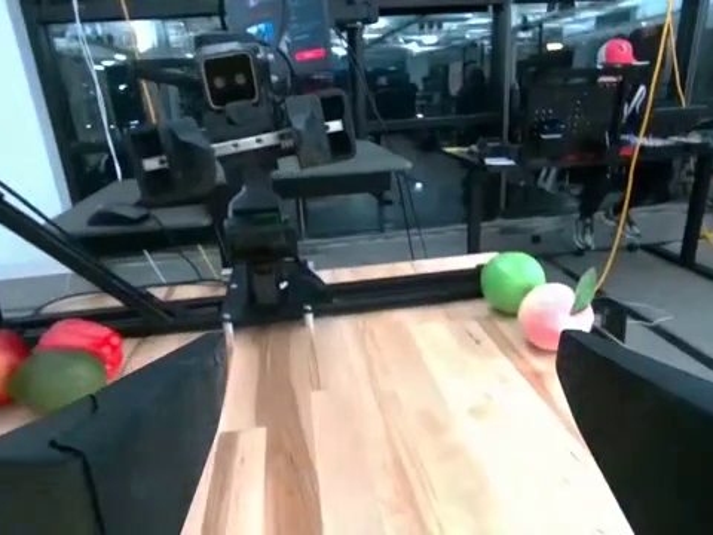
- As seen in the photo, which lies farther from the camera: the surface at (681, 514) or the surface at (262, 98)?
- Farther: the surface at (262, 98)
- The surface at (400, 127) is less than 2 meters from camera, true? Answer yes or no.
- No
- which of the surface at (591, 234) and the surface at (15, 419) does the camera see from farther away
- That's the surface at (591, 234).
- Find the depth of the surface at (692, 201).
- 2.9 meters.
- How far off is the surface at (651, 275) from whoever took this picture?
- Roughly 2.8 meters.
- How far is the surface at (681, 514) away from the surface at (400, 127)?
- approx 3.6 meters
